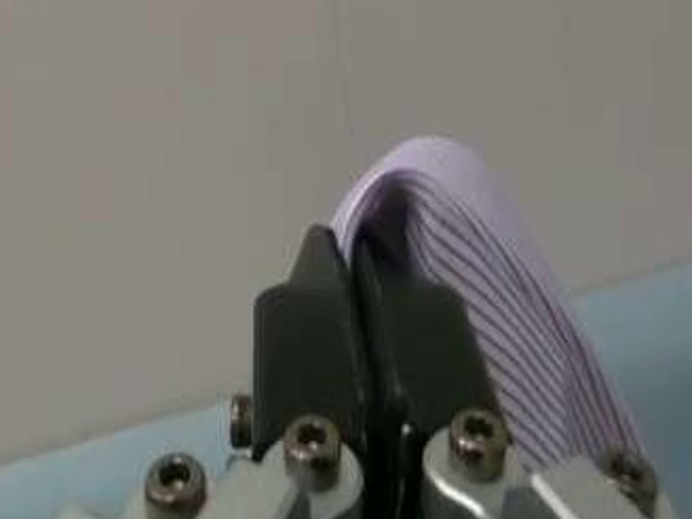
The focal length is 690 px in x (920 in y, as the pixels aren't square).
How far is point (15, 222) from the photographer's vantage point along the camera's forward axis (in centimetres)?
51.7

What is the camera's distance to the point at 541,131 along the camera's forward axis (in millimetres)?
586

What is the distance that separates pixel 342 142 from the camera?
0.560 meters

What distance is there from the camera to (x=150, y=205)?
535 millimetres

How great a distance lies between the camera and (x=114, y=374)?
54.6 cm

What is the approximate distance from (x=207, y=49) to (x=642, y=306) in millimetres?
390

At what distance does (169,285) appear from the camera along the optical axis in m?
0.542

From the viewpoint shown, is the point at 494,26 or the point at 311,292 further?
the point at 494,26

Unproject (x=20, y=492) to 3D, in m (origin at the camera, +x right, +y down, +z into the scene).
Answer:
(-0.256, 0.137, 0.509)

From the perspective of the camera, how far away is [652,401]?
56.9 centimetres

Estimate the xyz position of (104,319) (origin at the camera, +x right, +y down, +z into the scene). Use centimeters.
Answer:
(-19.6, 3.6, 53.6)

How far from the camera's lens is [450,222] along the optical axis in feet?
0.504

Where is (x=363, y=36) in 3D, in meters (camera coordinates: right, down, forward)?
(0.013, -0.135, 0.559)

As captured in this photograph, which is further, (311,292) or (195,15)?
(195,15)

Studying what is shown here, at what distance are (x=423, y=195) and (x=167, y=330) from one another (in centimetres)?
43.0

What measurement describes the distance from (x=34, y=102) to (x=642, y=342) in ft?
1.675

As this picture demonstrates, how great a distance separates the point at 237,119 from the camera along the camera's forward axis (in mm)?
543

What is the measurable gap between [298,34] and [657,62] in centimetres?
30.0

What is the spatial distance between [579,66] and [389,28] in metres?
0.161

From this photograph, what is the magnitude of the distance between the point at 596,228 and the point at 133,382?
398 mm
